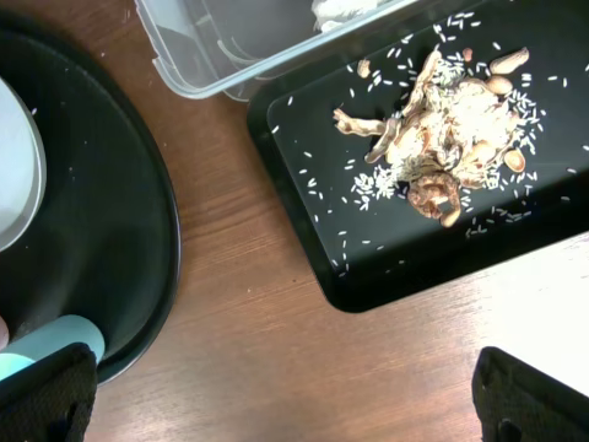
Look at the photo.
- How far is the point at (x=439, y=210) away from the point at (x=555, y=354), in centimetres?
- Approx. 18.2 centimetres
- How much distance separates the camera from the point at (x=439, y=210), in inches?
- Approx. 12.4 inches
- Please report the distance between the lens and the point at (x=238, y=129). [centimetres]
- Approx. 32.4 centimetres
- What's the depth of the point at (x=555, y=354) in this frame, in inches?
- Approx. 14.2 inches
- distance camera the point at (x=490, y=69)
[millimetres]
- Approx. 297 millimetres
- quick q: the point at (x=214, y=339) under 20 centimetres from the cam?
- No
